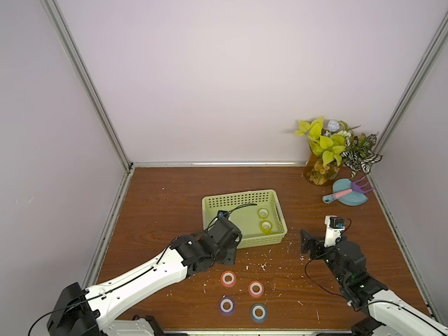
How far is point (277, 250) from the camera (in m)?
0.95
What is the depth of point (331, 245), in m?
0.74
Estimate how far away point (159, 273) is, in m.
0.49
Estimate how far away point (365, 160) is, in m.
0.94
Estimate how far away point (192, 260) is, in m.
0.52
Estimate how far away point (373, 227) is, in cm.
101.6
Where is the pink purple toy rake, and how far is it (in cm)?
(355, 188), 113.3 cm
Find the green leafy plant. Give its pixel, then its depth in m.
(354, 153), 0.913 m
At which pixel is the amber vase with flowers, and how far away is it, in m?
(319, 173), 1.104 m
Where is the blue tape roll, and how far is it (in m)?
(259, 311), 0.812 m
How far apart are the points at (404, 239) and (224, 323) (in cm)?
78.5
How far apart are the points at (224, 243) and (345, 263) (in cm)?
30.8
